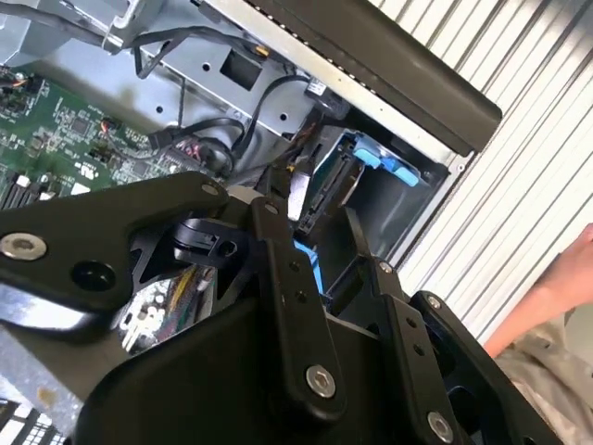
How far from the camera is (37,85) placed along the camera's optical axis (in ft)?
0.98

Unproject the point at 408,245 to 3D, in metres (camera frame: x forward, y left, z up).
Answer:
(0.229, -0.071, -0.015)

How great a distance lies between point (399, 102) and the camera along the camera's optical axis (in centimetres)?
20.0

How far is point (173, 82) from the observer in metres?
0.33

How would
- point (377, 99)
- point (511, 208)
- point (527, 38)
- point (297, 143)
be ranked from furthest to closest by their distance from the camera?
point (511, 208), point (527, 38), point (297, 143), point (377, 99)

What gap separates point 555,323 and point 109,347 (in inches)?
37.47

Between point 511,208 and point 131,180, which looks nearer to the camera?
point 131,180

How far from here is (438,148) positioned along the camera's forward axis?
21.2cm

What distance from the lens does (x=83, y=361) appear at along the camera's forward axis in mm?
60

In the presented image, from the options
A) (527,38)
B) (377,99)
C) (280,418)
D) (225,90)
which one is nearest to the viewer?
(280,418)

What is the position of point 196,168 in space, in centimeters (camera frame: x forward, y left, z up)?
(33.6, 9.0, 4.9)

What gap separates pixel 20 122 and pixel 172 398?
0.34m

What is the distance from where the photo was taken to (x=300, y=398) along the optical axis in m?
0.06

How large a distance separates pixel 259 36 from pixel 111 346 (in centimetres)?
16.3

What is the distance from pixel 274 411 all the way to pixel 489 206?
1.402 ft

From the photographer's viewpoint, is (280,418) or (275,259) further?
(275,259)

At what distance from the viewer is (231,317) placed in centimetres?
7.8

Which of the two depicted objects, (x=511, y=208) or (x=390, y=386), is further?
(x=511, y=208)

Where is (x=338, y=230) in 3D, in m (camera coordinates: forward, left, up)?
(0.145, -0.017, -0.003)

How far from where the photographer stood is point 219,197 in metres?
0.11

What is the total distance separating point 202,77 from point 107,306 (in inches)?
8.56

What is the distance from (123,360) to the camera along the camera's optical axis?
0.211ft

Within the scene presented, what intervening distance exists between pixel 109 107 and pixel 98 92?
0.58 inches
